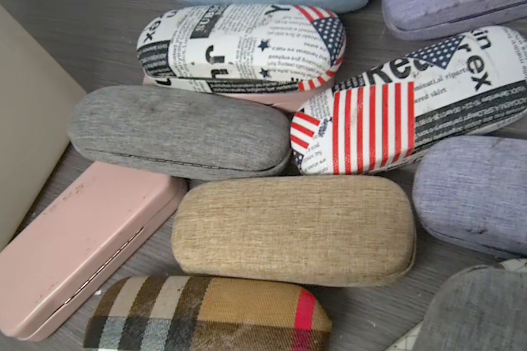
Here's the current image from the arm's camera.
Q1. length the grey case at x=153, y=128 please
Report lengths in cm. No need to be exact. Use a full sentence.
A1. The length of the grey case at x=153, y=128 is about 15 cm.

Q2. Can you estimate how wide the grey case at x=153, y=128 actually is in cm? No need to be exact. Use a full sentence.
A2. The real width of the grey case at x=153, y=128 is roughly 6 cm.

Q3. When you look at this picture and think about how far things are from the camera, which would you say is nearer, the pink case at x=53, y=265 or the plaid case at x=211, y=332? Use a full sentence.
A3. Between the pink case at x=53, y=265 and the plaid case at x=211, y=332, the one closer to the camera is the plaid case.

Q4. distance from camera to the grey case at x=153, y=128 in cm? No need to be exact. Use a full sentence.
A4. The grey case at x=153, y=128 has a depth from the camera of 26 cm.

